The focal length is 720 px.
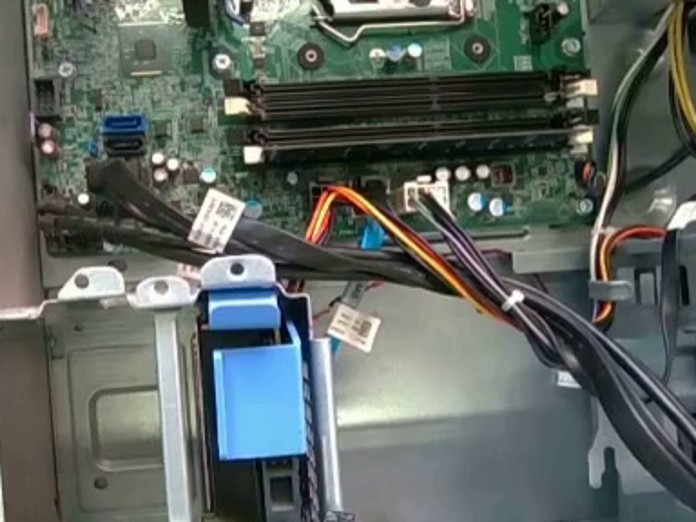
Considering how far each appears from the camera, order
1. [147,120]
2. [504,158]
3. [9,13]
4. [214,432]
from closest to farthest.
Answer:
1. [214,432]
2. [9,13]
3. [147,120]
4. [504,158]

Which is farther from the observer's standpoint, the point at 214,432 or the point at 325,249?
the point at 325,249

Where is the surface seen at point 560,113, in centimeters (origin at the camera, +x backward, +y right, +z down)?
(-32.2, 9.1, -6.4)

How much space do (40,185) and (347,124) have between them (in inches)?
5.18

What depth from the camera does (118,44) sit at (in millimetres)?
300

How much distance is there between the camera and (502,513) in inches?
13.45

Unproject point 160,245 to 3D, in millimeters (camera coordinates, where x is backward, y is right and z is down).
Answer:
(-246, -66, -5)

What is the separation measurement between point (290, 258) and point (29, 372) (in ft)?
0.378

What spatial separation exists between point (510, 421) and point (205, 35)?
0.224m

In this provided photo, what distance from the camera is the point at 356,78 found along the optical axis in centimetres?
31.2

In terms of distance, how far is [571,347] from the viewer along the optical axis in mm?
267

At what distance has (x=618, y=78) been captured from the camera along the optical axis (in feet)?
1.149

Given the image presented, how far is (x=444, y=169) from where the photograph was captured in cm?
31.4

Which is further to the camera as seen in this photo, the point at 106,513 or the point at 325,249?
the point at 106,513

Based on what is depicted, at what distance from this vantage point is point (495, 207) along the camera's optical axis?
0.322m

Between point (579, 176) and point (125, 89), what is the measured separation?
204 mm

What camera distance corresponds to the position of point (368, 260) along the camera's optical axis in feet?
0.868

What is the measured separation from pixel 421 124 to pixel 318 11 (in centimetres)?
6.7

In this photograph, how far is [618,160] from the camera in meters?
0.338

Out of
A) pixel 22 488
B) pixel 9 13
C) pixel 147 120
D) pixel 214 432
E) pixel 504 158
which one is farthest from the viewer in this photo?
pixel 504 158

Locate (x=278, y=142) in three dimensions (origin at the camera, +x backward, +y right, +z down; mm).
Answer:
(-296, -29, -49)

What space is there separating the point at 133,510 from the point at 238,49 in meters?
0.207

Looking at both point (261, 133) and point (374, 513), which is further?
point (374, 513)
